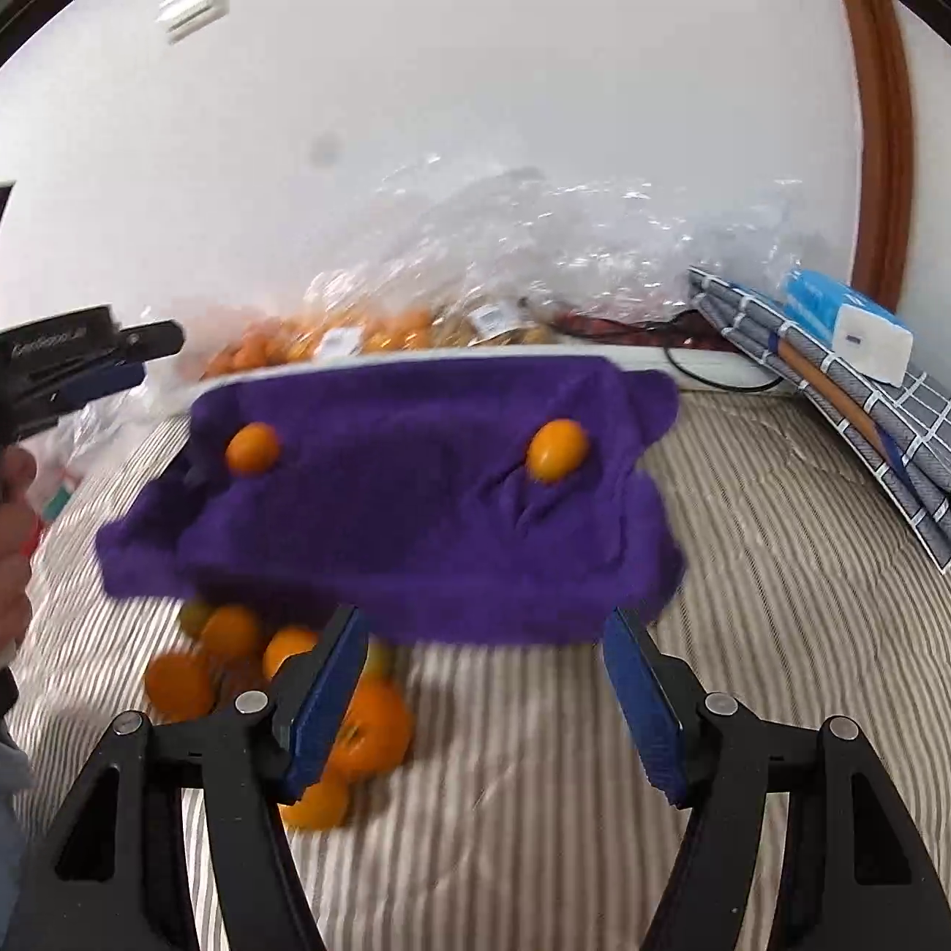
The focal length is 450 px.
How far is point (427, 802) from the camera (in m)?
0.153
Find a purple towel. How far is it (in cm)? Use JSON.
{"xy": [403, 527], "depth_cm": 26.0}
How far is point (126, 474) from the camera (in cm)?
35.9
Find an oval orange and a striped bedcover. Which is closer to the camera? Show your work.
Oval orange: at (557, 450), depth ≈ 25.8 cm
Striped bedcover: at (805, 586), depth ≈ 20.0 cm
Compare the depths: 20.0 < 25.8
Closer to the camera: striped bedcover
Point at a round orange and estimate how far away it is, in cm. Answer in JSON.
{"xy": [253, 447], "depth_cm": 30.0}
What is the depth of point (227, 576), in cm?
20.5
